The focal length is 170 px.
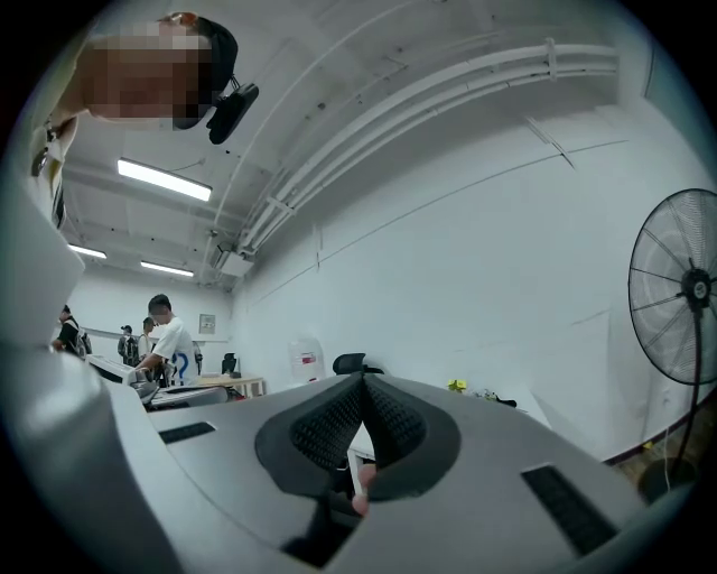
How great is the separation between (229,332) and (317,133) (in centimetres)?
569.9

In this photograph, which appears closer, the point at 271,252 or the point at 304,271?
the point at 304,271

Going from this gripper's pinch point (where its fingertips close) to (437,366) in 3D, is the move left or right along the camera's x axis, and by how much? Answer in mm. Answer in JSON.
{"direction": "right", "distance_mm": 520}

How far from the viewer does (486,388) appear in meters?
0.799

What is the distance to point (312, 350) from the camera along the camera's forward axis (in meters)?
1.725

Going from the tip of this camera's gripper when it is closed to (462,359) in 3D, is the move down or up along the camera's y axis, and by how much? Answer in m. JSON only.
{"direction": "down", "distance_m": 0.406}

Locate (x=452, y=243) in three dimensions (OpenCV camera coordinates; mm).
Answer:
(669, -316, 1144)

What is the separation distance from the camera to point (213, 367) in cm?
382.7

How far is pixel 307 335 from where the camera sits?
1.936 metres

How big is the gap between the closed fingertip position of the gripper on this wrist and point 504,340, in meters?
1.148

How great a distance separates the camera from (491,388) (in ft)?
2.565

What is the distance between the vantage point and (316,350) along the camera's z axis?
5.765ft

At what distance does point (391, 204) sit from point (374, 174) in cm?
61.9

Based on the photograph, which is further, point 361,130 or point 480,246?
point 361,130

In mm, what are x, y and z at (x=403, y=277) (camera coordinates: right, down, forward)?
(344, -75, 1334)

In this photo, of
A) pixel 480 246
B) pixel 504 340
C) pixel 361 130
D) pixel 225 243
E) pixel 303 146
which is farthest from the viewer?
pixel 225 243

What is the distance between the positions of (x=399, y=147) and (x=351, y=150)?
0.745 m

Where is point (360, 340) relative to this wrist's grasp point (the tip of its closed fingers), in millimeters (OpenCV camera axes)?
(3, 416, 1354)

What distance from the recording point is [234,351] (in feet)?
12.795

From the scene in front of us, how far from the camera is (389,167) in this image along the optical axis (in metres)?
1.718

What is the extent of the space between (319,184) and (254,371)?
3394mm

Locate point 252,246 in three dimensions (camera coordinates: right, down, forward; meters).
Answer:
(-1.849, -0.700, 2.600)

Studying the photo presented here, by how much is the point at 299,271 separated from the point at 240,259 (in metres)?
1.753

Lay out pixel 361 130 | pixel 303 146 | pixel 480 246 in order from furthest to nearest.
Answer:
pixel 303 146
pixel 361 130
pixel 480 246

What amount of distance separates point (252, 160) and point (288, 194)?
108.0 centimetres

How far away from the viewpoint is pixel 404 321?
1248mm
